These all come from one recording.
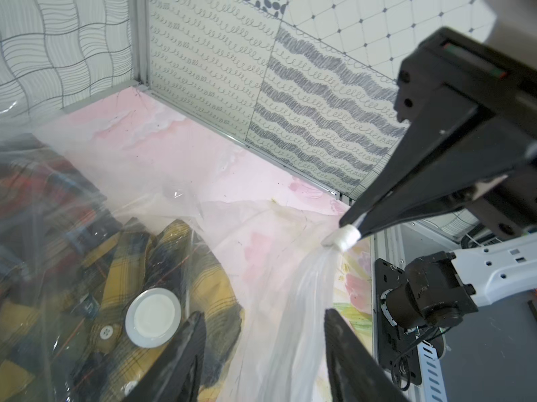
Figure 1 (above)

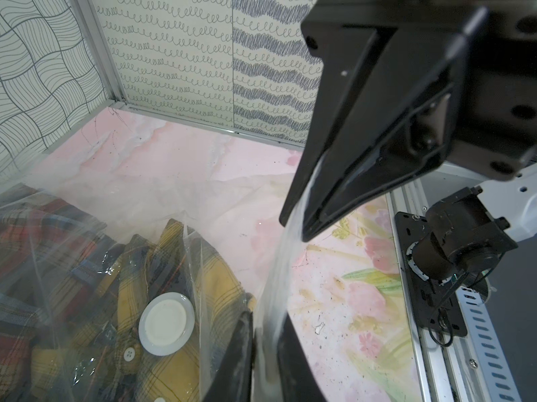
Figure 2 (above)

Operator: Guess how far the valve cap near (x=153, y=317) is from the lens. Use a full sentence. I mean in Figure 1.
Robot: The valve cap near (x=153, y=317) sits 0.226 meters from the camera.
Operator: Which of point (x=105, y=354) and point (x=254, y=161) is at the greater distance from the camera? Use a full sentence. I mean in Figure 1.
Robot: Between point (x=254, y=161) and point (x=105, y=354), the one that lies farther from the camera is point (x=254, y=161).
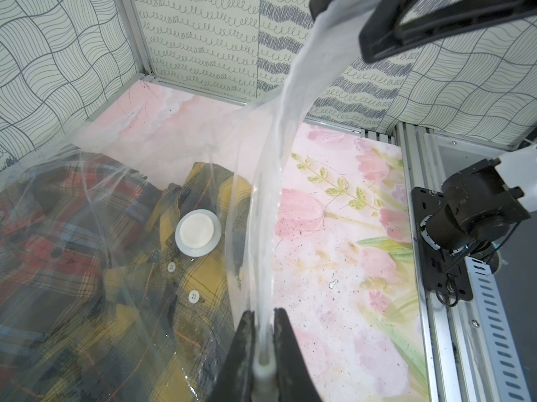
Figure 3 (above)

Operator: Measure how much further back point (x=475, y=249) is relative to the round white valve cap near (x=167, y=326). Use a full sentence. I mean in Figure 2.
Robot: The difference in camera distance, point (x=475, y=249) minus the round white valve cap near (x=167, y=326), is 0.050 meters.
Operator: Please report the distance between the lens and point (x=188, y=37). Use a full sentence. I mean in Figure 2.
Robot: The camera is separated from point (x=188, y=37) by 0.492 meters.
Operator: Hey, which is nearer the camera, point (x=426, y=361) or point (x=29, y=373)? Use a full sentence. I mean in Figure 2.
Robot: Of point (x=426, y=361) and point (x=29, y=373), the shallower in depth is point (x=29, y=373).
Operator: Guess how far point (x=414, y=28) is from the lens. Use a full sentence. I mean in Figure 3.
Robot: Point (x=414, y=28) appears at a camera distance of 0.089 meters.
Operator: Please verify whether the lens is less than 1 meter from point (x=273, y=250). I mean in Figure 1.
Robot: yes
